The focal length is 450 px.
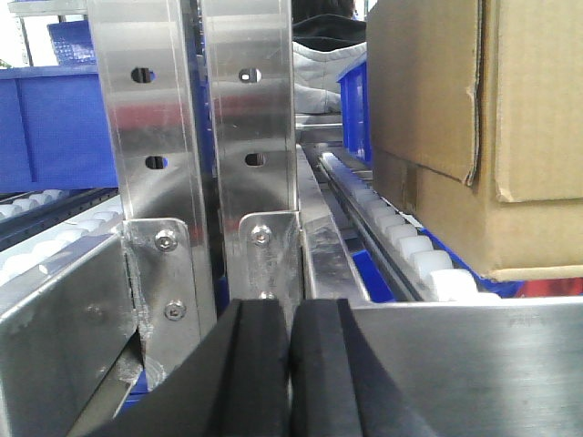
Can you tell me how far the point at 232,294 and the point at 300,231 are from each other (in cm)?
6.0

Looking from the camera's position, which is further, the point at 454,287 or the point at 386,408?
the point at 454,287

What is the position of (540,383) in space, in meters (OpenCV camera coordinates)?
(0.102, 0.073, 0.177)

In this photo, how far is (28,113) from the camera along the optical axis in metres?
0.67

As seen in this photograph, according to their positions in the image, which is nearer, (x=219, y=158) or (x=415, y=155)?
(x=219, y=158)

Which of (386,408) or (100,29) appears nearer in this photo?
(386,408)

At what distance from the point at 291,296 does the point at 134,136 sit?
14.6 centimetres

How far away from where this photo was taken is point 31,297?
200mm

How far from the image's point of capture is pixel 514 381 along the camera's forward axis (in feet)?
0.58

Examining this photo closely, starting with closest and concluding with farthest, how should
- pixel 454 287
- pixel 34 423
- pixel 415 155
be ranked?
pixel 34 423 < pixel 454 287 < pixel 415 155

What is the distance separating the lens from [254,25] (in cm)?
24.9

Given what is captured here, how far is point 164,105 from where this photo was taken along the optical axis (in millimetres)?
255

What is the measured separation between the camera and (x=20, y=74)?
2.110ft

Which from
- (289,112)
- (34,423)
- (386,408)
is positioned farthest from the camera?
(289,112)

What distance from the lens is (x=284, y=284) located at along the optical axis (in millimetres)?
303

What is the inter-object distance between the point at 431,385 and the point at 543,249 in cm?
12.6

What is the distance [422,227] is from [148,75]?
241mm

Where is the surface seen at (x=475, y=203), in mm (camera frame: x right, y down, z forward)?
(114, 3, 266)

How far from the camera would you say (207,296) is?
0.28 m

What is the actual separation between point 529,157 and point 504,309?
0.10 metres

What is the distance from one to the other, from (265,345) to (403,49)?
357 millimetres

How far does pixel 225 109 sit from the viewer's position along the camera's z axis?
0.792 feet

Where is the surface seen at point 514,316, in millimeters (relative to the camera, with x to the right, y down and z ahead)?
(89, 45, 172)
